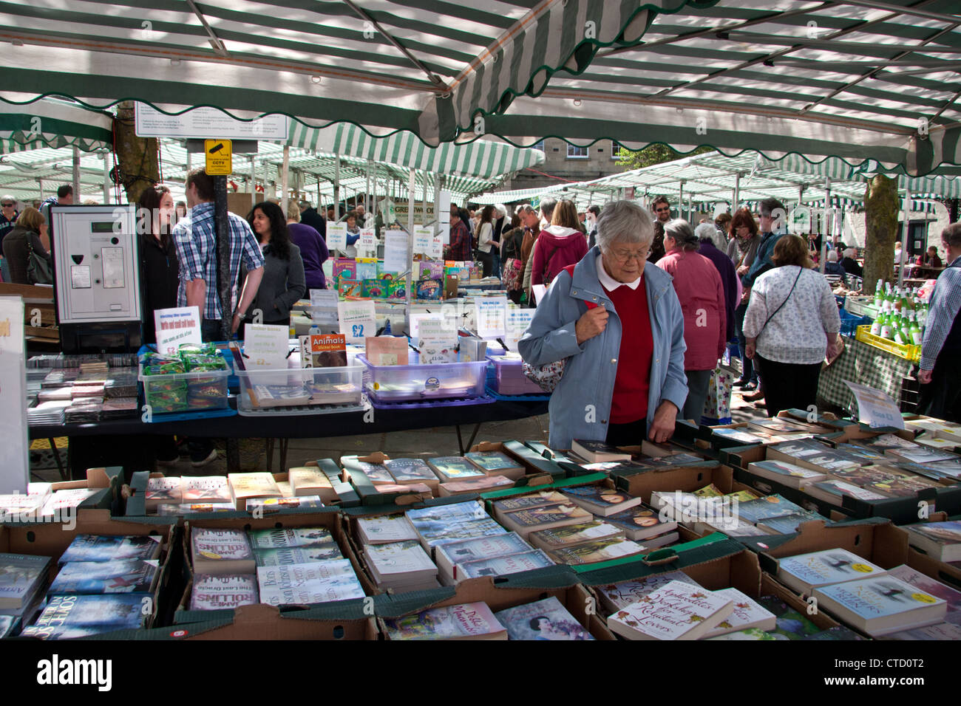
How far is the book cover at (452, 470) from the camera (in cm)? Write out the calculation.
Endpoints: (428, 460), (485, 475)
Actual size ≈ 22.6 cm
Apparent size = √((485 − 428)² + (475 − 460)²) = 59 px
Focal length ≈ 680 px
Distance = focal length × actual size ÷ apparent size = 680 × 22.6 ÷ 59 = 260.5 cm
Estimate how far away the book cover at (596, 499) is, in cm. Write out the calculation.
Endpoints: (562, 489), (634, 506)
Actual size ≈ 24.9 cm
Apparent size = √((634 − 562)² + (506 − 489)²) = 74 px
Distance = focal length × actual size ÷ apparent size = 680 × 24.9 ÷ 74 = 228.8 cm
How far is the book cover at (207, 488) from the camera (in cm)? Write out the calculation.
Endpoints: (181, 490), (231, 489)
Actual size ≈ 17.2 cm
Apparent size = √((231 − 181)² + (490 − 489)²) = 50 px
Distance = focal length × actual size ÷ apparent size = 680 × 17.2 ÷ 50 = 233.9 cm
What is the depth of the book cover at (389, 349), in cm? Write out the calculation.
Endpoints: (365, 350), (408, 350)
Actual size ≈ 25.6 cm
Apparent size = 408 − 365 = 43 px
Distance = focal length × actual size ÷ apparent size = 680 × 25.6 ÷ 43 = 404.8 cm
